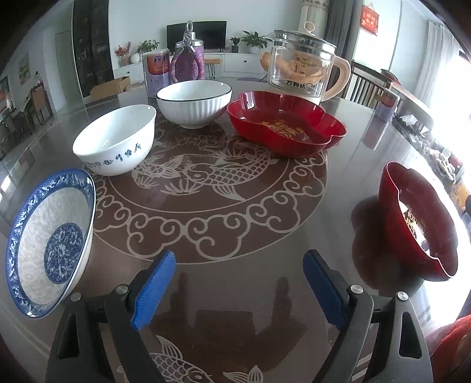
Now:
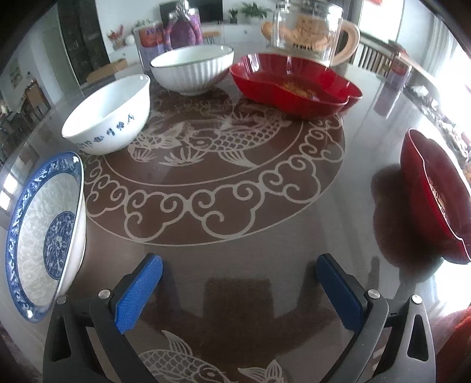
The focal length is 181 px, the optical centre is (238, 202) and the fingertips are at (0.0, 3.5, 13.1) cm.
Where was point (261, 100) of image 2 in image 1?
[253, 139]
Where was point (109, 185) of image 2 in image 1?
[113, 204]
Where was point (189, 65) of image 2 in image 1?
[191, 102]
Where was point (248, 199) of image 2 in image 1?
[236, 228]
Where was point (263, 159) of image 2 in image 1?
[250, 194]
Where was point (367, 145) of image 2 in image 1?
[354, 177]
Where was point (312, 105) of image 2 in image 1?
[298, 145]
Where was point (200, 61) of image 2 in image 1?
[202, 99]
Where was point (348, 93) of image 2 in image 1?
[333, 131]
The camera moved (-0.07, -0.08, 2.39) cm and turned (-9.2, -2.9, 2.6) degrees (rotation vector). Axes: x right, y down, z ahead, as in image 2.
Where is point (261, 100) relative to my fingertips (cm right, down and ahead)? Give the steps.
Match in image 1: (253, 139)
Lens distortion: too large to triangulate
Depth by eye ≈ 18.5 cm
Right of the camera ≈ 2.7 cm
Down from the camera ≈ -11.8 cm
From the fingertips = (right, down, depth) - fingertips = (2.7, -11.8, 18.5) - (0.0, 3.5, 13.1) = (2.7, -15.3, 5.4) cm
If I closed now, would that point be between the fingertips? no
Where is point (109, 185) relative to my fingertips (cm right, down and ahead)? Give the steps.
Match in image 1: (113, 204)
Lens distortion: too large to triangulate
Depth by eye ≈ 14.4 cm
Right of the camera ≈ -12.6 cm
Down from the camera ≈ -1.7 cm
From the fingertips = (right, down, depth) - fingertips = (-12.6, -1.7, 14.4) - (0.0, 3.5, 13.1) = (-12.6, -5.2, 1.3) cm
If I closed now, would that point be between the fingertips? no
